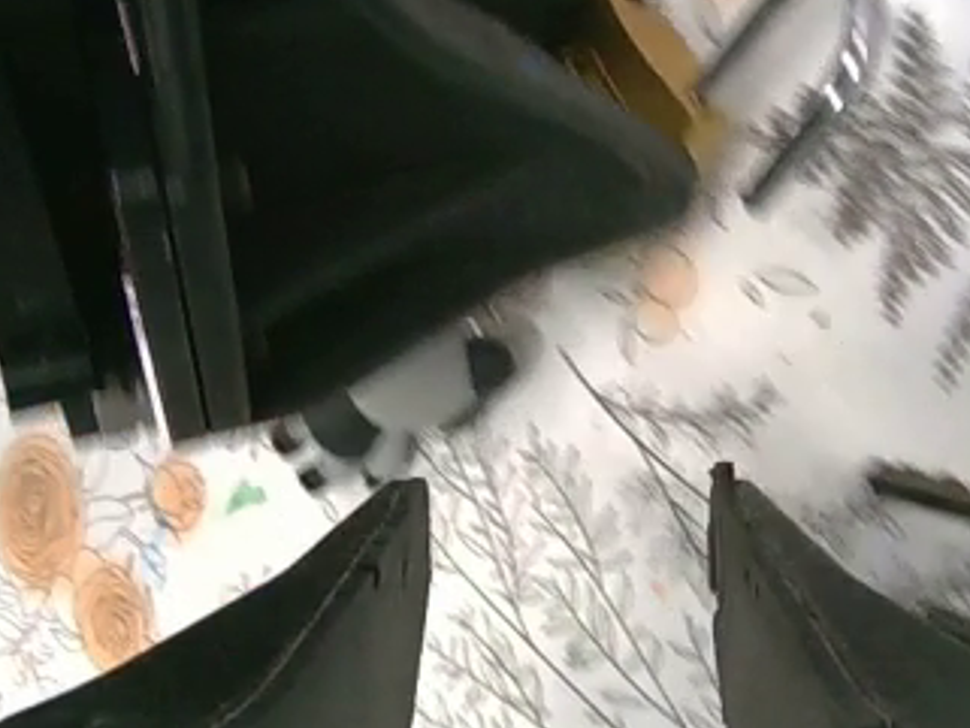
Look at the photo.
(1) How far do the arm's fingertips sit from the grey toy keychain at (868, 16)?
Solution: 3.7in
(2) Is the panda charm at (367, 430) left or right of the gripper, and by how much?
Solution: Left: 1.5in
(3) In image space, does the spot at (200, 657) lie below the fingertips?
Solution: Yes
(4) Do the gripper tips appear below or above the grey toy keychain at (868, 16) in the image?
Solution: Below
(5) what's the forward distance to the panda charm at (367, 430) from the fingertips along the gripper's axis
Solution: 2.0in
